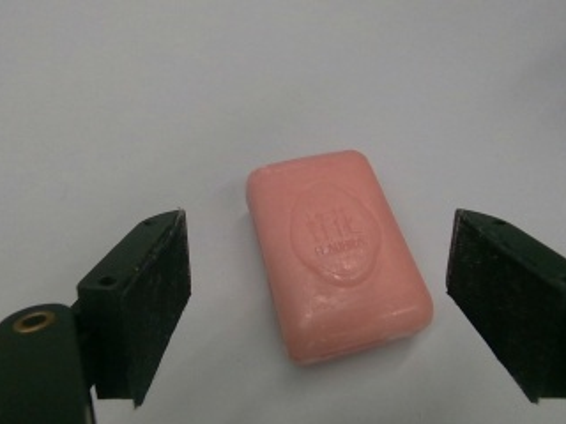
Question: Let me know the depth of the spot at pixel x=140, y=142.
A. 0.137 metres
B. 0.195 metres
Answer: B

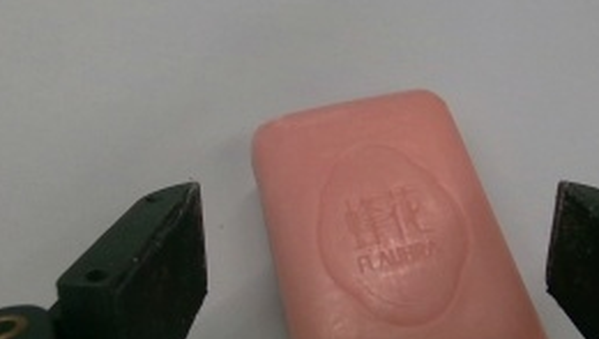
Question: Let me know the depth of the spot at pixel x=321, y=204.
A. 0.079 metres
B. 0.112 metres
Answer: B

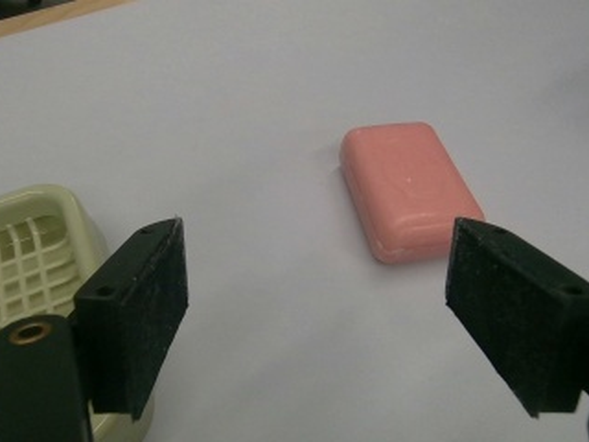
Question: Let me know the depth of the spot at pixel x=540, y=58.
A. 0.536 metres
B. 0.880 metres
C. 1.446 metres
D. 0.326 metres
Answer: D

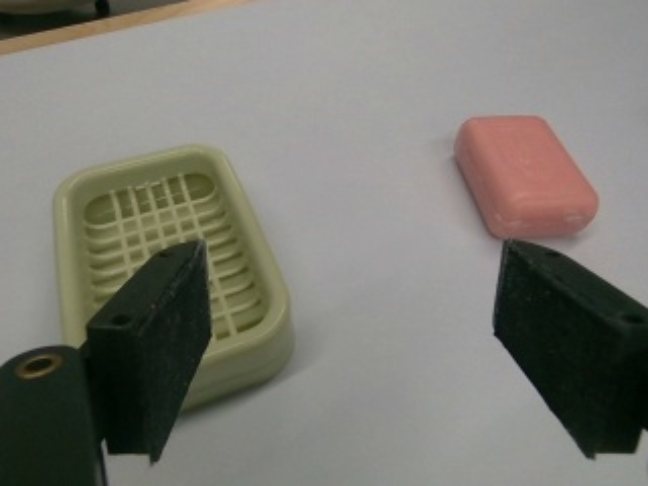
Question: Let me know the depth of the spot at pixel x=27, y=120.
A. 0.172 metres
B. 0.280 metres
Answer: B

